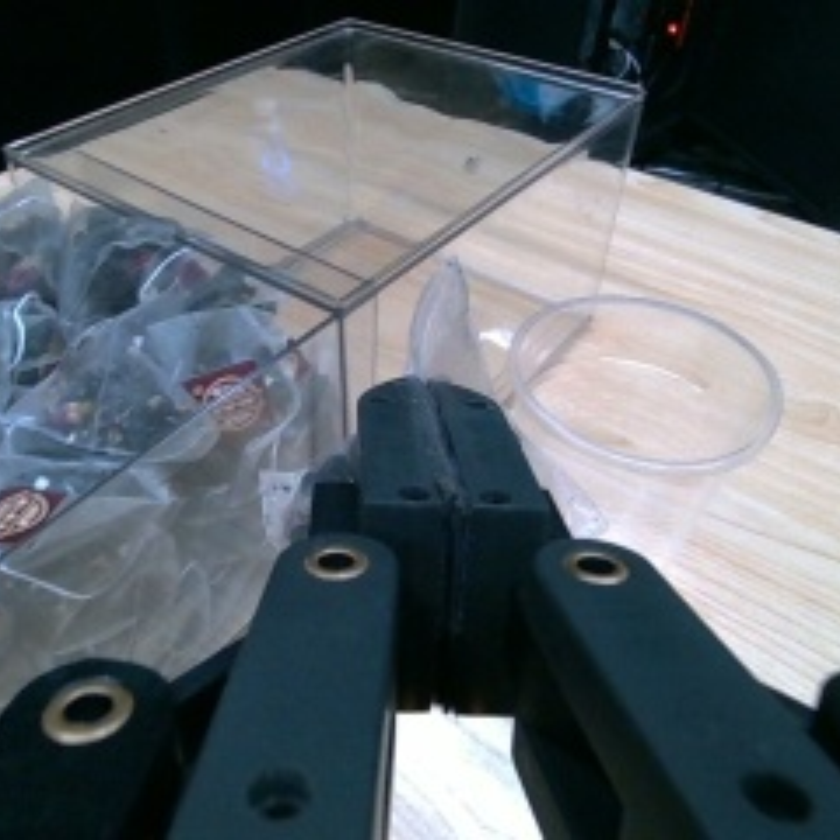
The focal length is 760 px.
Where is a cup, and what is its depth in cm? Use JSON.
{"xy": [645, 393], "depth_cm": 23.1}
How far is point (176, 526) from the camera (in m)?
0.195
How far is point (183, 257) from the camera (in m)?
0.227
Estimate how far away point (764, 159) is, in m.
1.673
